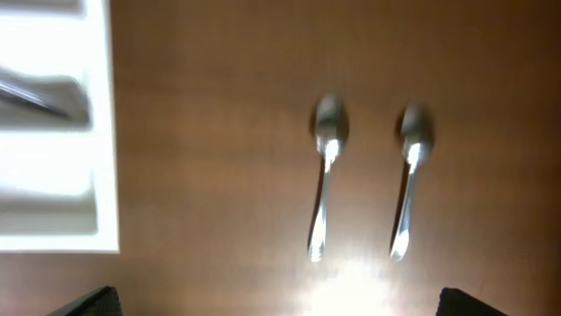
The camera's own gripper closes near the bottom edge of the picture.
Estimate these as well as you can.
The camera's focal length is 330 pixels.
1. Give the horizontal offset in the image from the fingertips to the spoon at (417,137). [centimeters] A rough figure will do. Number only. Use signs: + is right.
17
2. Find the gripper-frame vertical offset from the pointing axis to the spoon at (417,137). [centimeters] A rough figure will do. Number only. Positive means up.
-4
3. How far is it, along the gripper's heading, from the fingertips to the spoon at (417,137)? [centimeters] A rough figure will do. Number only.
31
